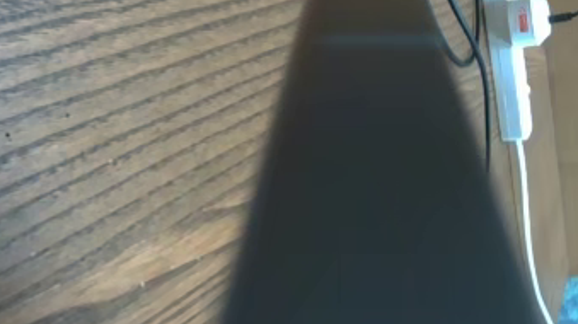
Euclidean distance the surface at (570, 265) to the surface at (21, 14):
103.6cm.
Euclidean distance the surface at (108, 196) to the surface at (461, 52):
37.1cm.
Euclidean distance the surface at (515, 179) to the surface at (135, 236):
53.0cm.
the surface at (183, 79) depth:
19.4cm.
